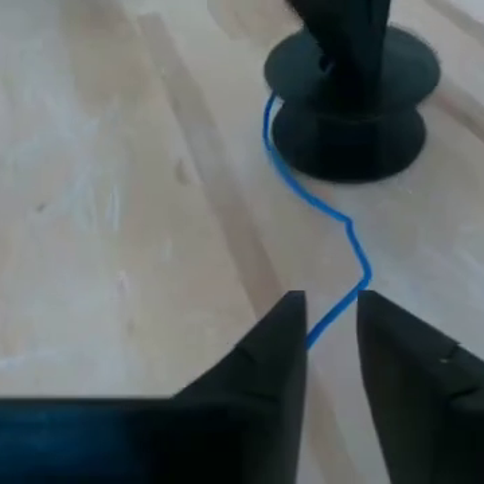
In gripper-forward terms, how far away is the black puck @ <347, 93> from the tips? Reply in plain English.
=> Still 0.066 m.
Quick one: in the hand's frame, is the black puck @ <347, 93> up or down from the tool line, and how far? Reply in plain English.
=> Looks like 0.051 m up.
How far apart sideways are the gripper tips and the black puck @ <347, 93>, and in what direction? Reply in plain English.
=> My estimate is 0.009 m to the right.
